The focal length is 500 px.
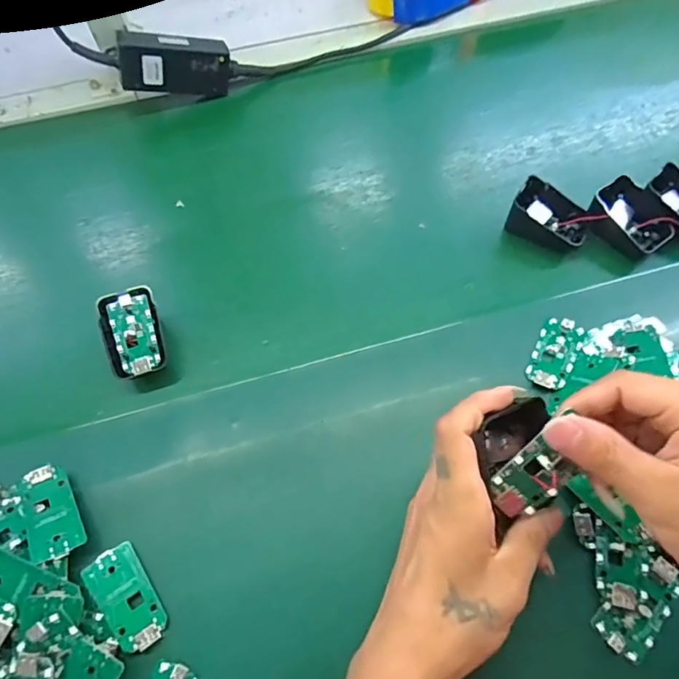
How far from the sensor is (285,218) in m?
0.673

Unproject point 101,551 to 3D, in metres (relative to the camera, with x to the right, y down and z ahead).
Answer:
(-0.156, 0.139, 0.325)

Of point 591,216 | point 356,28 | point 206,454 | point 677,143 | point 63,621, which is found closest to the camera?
point 63,621

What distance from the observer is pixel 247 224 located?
2.203 ft

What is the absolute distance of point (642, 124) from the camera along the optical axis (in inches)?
20.91

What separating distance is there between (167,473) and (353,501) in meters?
0.132

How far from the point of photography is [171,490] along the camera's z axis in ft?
1.124

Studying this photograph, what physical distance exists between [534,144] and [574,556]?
1.318 ft

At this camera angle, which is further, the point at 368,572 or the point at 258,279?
the point at 258,279

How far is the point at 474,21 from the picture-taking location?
0.648 m

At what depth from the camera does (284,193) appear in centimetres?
66.3

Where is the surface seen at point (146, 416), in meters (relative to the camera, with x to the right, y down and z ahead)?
(-0.144, 0.057, 0.369)

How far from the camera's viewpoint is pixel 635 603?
30.5 cm

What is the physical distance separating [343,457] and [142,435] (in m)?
0.148

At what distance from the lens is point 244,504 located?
13.13 inches

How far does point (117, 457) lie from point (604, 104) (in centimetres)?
59.7

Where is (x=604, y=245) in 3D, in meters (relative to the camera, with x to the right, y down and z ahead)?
(0.237, -0.084, 0.442)

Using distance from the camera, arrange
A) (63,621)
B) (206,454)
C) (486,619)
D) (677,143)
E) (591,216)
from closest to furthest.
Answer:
(486,619), (63,621), (206,454), (591,216), (677,143)

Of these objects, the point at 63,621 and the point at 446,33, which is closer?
the point at 63,621

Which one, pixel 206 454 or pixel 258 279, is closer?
pixel 206 454

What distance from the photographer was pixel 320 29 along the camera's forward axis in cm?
63.2

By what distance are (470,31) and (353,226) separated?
11.87 inches

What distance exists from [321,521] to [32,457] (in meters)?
0.213
